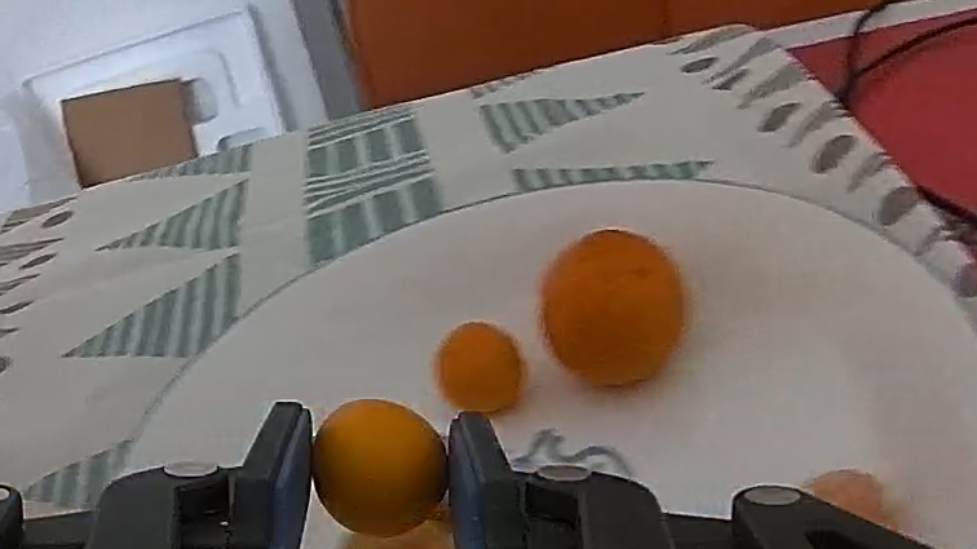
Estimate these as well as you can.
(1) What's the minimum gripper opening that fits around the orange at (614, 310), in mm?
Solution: 38 millimetres
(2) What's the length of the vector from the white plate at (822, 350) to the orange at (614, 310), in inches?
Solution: 2 inches
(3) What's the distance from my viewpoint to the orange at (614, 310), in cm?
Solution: 24 centimetres
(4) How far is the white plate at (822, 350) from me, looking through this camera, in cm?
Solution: 22 centimetres
